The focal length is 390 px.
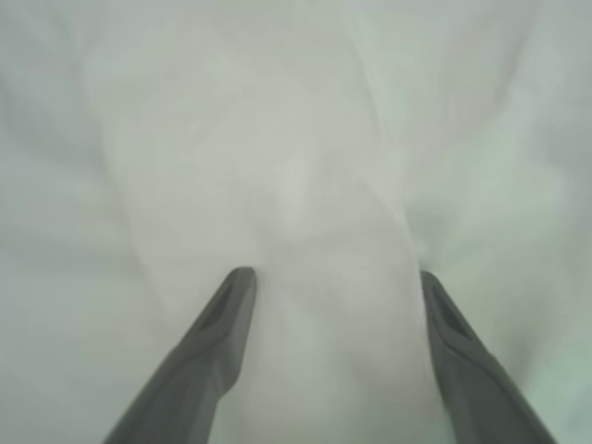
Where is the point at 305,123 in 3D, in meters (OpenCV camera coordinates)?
(0.003, -0.029, 0.119)

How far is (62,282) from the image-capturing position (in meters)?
0.123

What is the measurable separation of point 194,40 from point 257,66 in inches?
0.95

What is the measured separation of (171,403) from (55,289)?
7.9 cm

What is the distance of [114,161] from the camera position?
0.127m

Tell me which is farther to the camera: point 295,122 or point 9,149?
point 9,149

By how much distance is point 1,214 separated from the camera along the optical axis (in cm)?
13.5

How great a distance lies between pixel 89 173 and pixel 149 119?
0.086 ft

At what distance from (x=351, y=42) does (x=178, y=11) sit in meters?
0.059

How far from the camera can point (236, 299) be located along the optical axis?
0.294ft

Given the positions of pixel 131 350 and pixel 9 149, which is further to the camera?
pixel 9 149

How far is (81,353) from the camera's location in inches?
4.61

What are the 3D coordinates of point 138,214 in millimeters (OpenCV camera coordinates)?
(-47, -2, 121)

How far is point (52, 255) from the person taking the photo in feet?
0.414

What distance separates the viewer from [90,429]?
11.2 centimetres

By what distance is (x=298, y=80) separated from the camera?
0.401 feet

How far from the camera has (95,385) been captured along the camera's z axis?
0.115 m

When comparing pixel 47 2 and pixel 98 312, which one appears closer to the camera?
pixel 98 312

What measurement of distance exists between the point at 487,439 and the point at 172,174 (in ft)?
0.343

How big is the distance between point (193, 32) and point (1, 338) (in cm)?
11.6

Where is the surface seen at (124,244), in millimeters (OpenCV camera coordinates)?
(-51, 7, 121)
